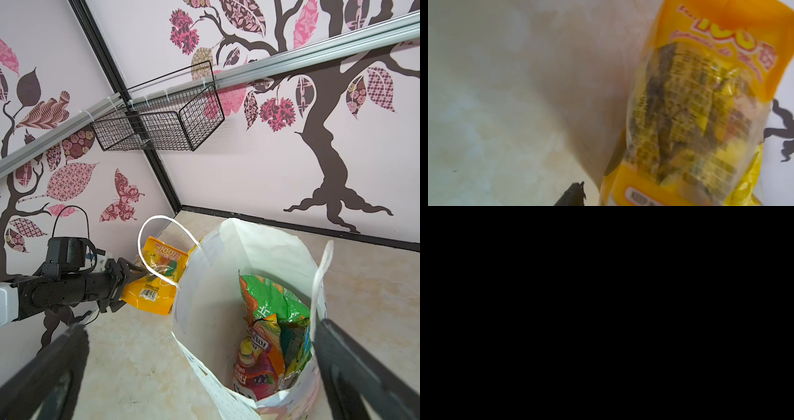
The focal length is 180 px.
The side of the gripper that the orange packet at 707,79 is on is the right.
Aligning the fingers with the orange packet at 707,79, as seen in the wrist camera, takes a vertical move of 6 centimetres up.
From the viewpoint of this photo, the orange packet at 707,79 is 7 centimetres away.
